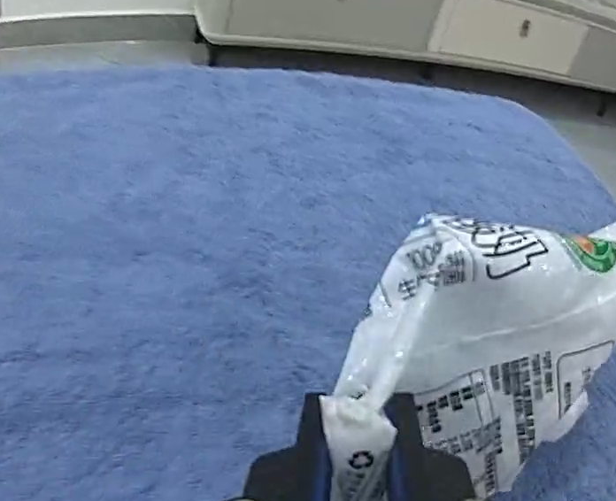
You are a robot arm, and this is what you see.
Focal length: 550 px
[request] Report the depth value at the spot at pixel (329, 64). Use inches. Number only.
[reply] 62.8
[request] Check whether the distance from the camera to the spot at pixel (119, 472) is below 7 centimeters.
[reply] Nope.
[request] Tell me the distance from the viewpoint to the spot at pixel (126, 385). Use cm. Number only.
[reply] 20.1
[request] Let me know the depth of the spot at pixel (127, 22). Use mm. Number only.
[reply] 1475
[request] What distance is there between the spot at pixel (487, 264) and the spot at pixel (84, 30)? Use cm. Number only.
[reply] 165.2
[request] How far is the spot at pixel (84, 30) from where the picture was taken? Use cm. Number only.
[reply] 144.7
